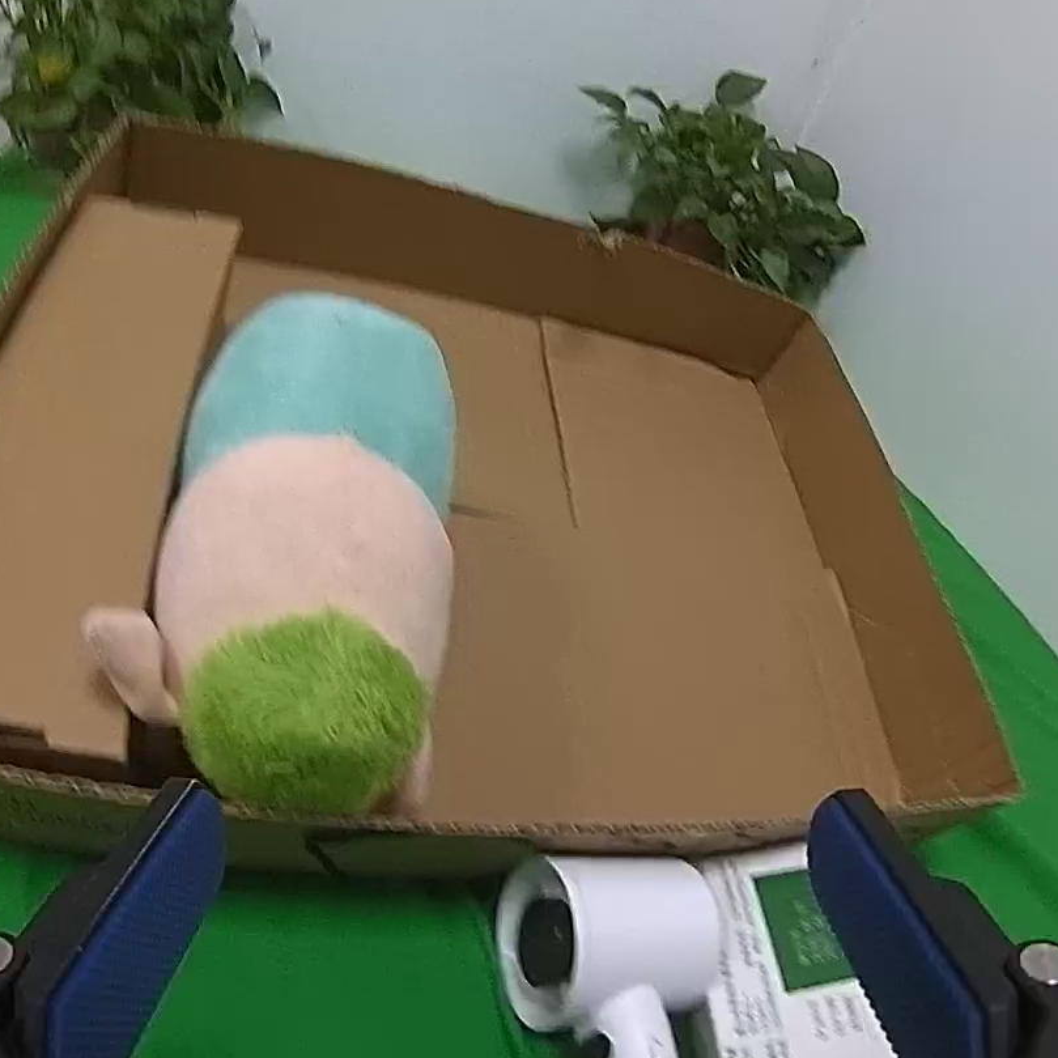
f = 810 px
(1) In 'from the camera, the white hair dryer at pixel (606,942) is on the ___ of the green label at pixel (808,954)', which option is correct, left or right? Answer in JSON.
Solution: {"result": "left"}
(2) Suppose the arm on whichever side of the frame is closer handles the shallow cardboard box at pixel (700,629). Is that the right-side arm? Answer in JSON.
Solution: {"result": "yes"}
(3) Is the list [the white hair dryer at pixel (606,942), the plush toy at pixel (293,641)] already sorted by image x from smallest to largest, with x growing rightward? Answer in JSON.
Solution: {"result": "no"}
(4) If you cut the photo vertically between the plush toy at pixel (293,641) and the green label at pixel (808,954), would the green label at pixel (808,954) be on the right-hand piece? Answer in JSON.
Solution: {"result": "yes"}
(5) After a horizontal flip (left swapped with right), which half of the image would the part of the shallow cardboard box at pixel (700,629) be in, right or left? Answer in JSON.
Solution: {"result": "left"}
